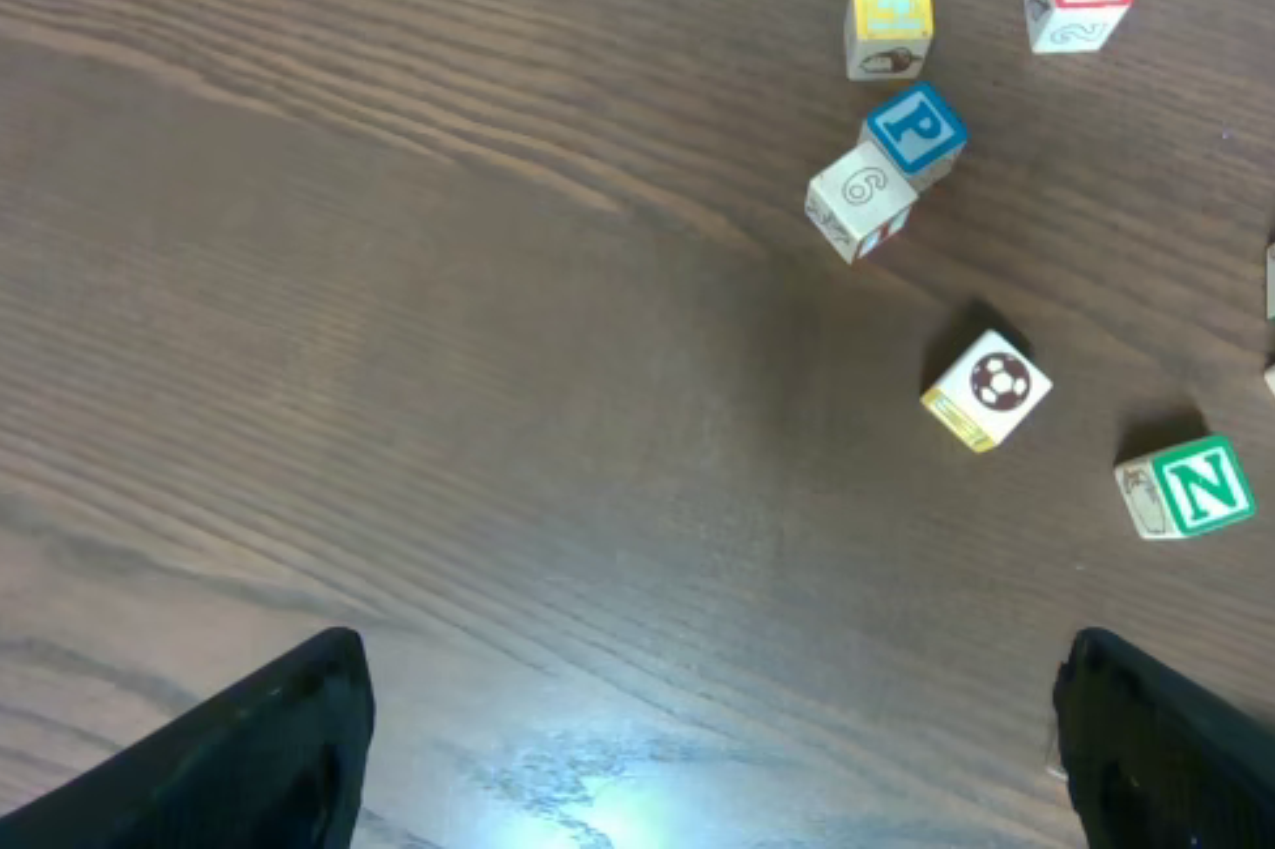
how far away is the yellow-topped cube at pixel [889, 16] from the camera in this shot
a) 0.172 m
b) 0.335 m
b

Planning a pinch grasp on the blue-lettered cube at pixel [913, 126]: how wide is it?
a) 0.076 m
b) 0.035 m
b

I want to know how far the blue-lettered cube at pixel [913, 126] is from the yellow-topped cube at pixel [889, 16].
a) 0.048 m
b) 0.033 m
a

Give the depth of the blue-lettered cube at pixel [913, 126] relative to the camera.
a) 0.325 m
b) 0.710 m
a

